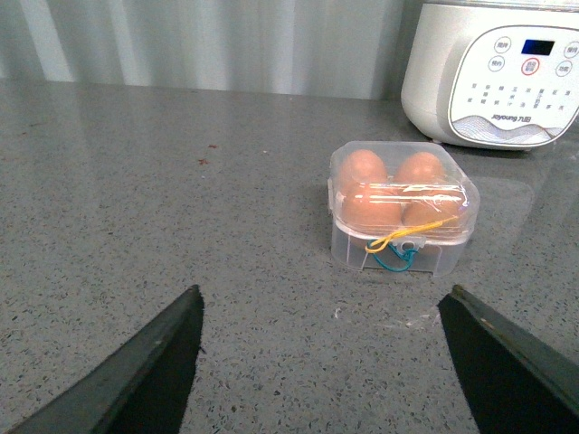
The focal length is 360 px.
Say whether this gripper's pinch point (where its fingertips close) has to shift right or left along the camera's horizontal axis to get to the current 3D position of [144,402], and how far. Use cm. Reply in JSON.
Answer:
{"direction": "left", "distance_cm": 3.6}

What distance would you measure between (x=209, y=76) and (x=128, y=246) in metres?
0.512

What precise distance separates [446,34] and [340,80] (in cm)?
28.0

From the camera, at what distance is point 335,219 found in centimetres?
26.1

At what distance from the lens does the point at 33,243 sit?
271 millimetres

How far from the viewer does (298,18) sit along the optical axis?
2.084 feet

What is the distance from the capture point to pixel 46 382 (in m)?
0.180

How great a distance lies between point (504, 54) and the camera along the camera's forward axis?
0.397 meters

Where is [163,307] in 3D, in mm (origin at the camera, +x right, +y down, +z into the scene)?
(-78, 53, 225)

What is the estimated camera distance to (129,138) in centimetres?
45.9

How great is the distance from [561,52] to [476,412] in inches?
18.05

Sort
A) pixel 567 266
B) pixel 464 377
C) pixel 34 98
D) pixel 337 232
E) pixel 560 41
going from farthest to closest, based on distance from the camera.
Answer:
pixel 34 98, pixel 560 41, pixel 567 266, pixel 337 232, pixel 464 377

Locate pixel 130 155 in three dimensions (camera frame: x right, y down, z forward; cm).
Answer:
(-18.4, -7.9, 41.8)

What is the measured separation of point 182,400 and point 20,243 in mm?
257

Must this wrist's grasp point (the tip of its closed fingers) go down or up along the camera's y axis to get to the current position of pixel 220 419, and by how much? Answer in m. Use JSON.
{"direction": "down", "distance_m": 0.072}

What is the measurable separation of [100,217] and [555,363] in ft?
1.042

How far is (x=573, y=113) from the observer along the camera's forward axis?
424 millimetres

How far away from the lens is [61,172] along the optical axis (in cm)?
37.2

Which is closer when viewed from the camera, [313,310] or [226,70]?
[313,310]

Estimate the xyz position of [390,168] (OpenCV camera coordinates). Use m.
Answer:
(0.083, -0.044, 0.296)

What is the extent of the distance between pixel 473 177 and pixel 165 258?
34.9cm

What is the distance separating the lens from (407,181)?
284mm

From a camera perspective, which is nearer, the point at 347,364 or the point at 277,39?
the point at 347,364

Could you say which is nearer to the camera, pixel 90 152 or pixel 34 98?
pixel 90 152

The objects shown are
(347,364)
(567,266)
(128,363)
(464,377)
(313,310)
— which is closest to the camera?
(128,363)

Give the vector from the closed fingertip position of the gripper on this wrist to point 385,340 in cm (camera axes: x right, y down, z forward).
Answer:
(4.8, 4.8, 11.0)

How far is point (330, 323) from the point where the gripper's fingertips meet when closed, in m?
0.127
